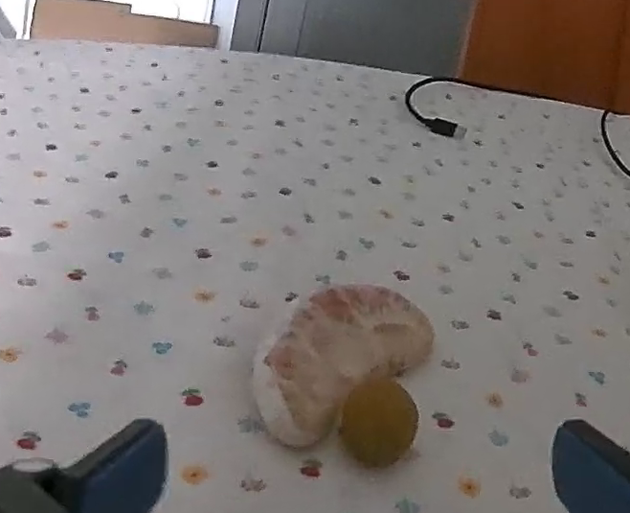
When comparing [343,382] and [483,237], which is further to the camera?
[483,237]

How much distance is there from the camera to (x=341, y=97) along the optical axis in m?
0.505

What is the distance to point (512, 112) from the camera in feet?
1.813

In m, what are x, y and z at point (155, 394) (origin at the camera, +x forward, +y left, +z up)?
(0.234, 0.054, -0.046)

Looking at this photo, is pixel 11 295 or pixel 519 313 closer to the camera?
pixel 11 295

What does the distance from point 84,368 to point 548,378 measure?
18.0 cm

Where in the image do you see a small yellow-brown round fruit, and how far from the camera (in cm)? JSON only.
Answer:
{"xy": [378, 436], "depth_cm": 21.6}

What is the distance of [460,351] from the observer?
283mm

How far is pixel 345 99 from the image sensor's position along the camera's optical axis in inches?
19.75

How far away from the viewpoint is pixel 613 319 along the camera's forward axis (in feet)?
1.060

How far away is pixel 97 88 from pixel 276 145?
0.131m

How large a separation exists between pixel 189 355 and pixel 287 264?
0.075 meters

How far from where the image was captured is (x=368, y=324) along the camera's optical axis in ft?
0.857

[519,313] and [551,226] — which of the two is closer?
[519,313]

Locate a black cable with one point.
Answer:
(606,139)

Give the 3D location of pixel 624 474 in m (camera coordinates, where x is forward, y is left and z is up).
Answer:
(0.107, -0.051, -0.036)

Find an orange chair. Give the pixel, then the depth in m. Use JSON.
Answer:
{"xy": [620, 42], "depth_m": 0.810}

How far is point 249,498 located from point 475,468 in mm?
78

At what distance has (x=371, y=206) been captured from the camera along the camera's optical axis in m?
0.371

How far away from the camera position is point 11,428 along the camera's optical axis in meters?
0.207
